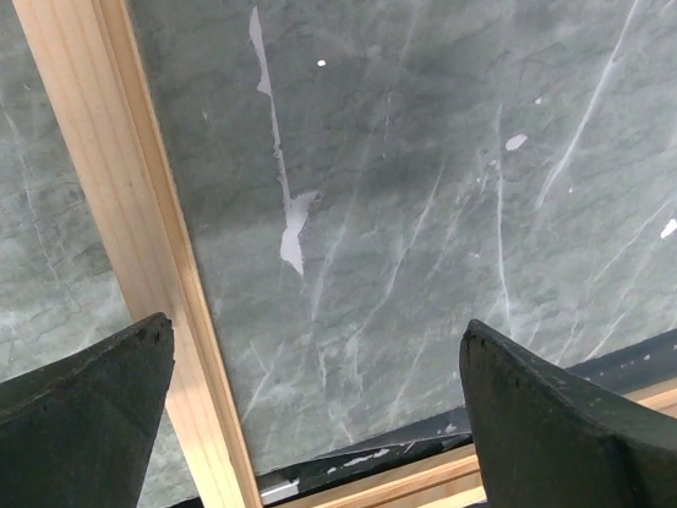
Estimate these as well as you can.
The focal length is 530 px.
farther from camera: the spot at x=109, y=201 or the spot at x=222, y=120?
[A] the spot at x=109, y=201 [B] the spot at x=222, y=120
[B]
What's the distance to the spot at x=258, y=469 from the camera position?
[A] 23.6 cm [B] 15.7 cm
[A]
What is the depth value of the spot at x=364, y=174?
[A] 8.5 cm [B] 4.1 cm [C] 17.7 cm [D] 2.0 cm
[C]
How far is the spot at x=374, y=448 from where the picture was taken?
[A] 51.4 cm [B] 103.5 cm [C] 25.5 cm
[C]
